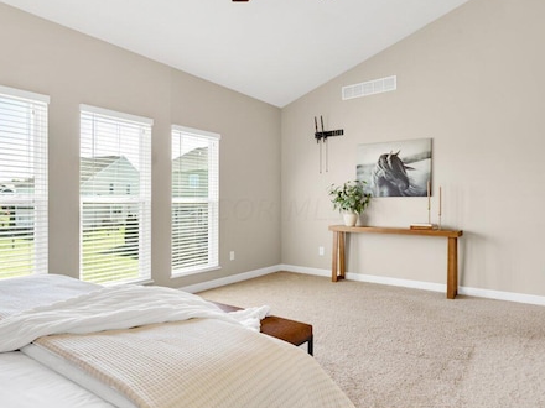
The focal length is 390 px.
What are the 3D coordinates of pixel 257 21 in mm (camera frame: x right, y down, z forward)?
(-160, -1866, 4020)

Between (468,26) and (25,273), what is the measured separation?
5.23 metres

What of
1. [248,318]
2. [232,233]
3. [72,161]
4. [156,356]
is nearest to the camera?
[156,356]

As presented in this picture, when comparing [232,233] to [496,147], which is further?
[232,233]

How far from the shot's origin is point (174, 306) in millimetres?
1601

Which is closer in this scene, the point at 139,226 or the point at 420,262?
the point at 139,226

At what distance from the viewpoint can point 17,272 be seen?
126 inches

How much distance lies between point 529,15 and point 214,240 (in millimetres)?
4345

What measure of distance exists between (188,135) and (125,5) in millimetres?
1587

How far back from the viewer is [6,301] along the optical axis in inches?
69.3

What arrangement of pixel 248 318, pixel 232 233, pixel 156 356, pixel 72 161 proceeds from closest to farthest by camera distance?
pixel 156 356, pixel 248 318, pixel 72 161, pixel 232 233

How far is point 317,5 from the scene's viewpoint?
13.1ft

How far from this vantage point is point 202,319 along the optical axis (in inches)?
61.1

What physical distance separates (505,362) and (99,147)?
3807 mm

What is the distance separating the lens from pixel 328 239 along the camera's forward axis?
18.6 ft

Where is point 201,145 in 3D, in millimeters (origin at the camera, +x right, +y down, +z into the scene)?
(-886, -728, 4853)

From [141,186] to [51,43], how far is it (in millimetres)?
1511

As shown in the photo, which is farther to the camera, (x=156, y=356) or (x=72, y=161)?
(x=72, y=161)

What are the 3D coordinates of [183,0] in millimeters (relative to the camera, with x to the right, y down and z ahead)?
(-784, -1798, 3468)

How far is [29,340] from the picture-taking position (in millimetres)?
1240

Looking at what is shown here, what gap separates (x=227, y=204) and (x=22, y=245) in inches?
97.6

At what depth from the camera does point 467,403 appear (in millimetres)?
2156

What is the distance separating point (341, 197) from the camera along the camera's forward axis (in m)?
5.20
